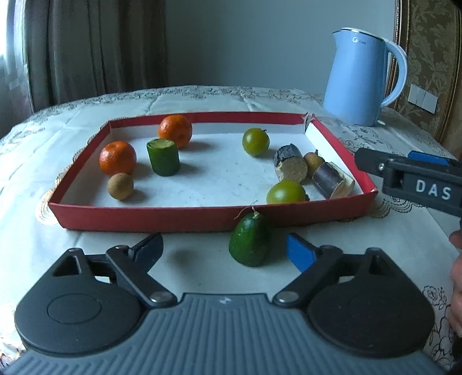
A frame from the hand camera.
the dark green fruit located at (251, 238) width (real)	2.9 cm.
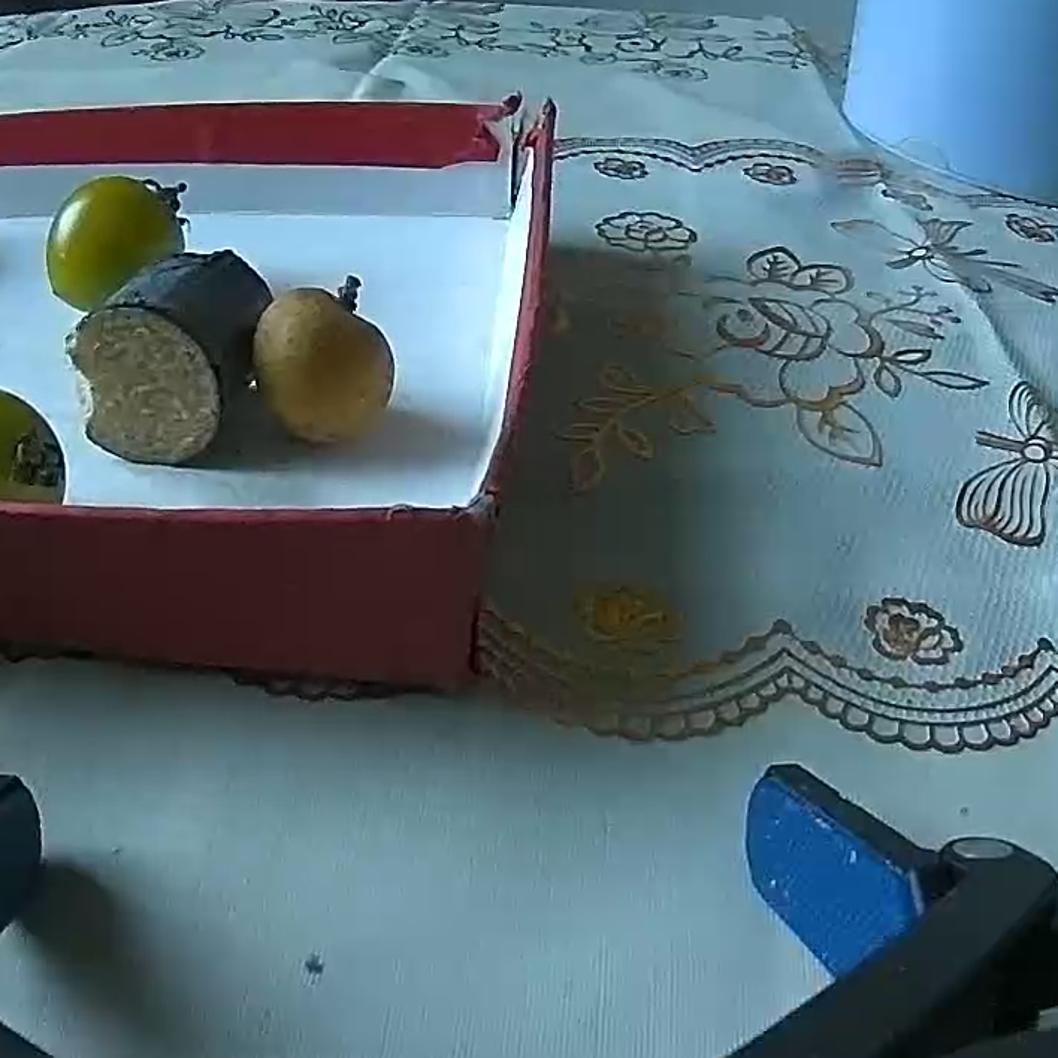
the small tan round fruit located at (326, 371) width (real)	2.6 cm.
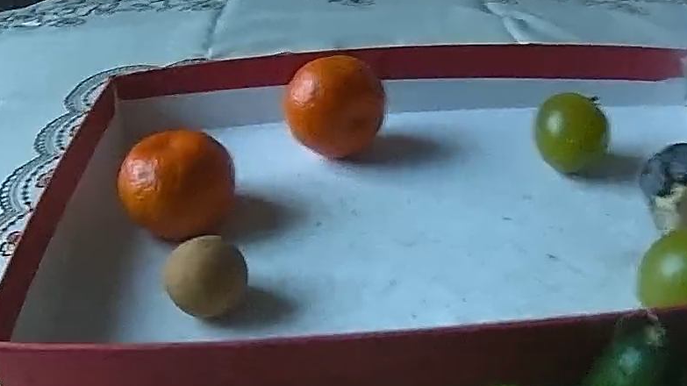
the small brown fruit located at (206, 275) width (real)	2.6 cm.
